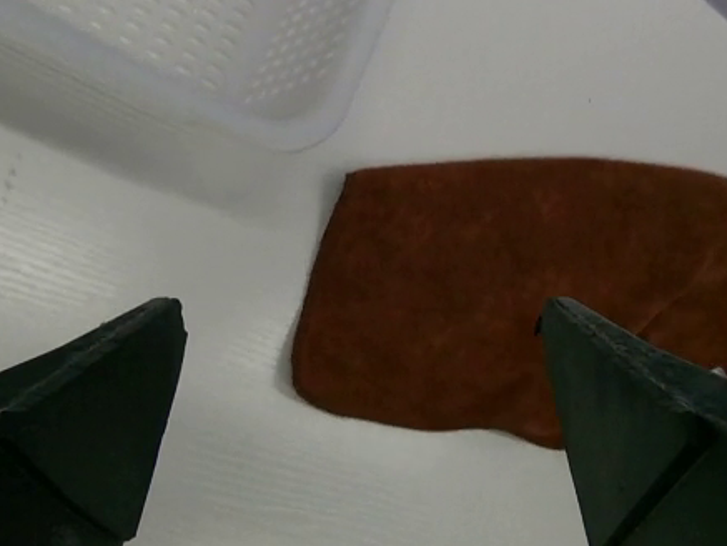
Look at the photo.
Estimate the camera's range to the spot at pixel [358, 506]. Approx. 38.6 cm
What is the distance between the camera and the spot at pixel [456, 483]? Approx. 41.5 cm
i need the depth for the spot at pixel [230, 168] Approx. 36.7 cm
Find the distance between the spot at pixel [335, 513] and the camera. Approx. 37.9 cm
